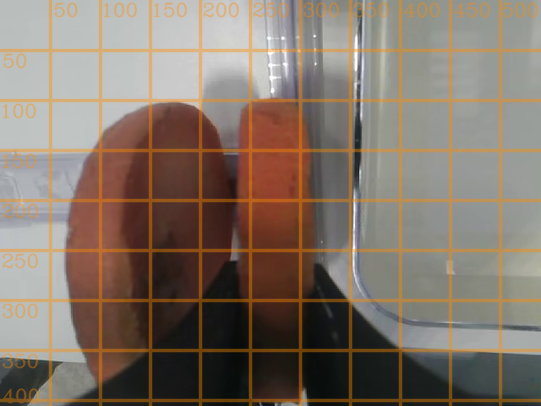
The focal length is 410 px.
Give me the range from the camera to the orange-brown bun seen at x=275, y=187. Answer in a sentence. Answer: From the lens, the orange-brown bun seen at x=275, y=187 is about 9.3 centimeters away.
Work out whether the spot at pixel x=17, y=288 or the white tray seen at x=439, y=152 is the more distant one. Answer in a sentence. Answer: Ranking the spot at pixel x=17, y=288 and the white tray seen at x=439, y=152 by depth, the farther comes out as the spot at pixel x=17, y=288.
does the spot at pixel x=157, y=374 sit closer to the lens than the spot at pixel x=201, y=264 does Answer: Yes.
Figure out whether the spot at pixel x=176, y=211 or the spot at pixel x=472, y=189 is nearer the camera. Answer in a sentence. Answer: Of the spot at pixel x=176, y=211 and the spot at pixel x=472, y=189, the one nearer the lens is the spot at pixel x=176, y=211.
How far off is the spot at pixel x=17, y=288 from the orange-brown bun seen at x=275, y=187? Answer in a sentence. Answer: The distance of the orange-brown bun seen at x=275, y=187 from the spot at pixel x=17, y=288 is about 20.8 centimeters.
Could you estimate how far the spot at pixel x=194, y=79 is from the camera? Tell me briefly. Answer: The depth of the spot at pixel x=194, y=79 is 17.8 centimeters.
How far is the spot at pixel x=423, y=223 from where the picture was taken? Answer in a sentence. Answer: From where the picture was taken, the spot at pixel x=423, y=223 is about 18.6 centimeters away.
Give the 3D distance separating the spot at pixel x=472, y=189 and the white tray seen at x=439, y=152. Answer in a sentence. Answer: The real-world distance between the spot at pixel x=472, y=189 and the white tray seen at x=439, y=152 is approximately 2.2 centimeters.
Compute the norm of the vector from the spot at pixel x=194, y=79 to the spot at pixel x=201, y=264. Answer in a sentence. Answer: Measured point to point, the spot at pixel x=194, y=79 and the spot at pixel x=201, y=264 are 8.2 centimeters apart.
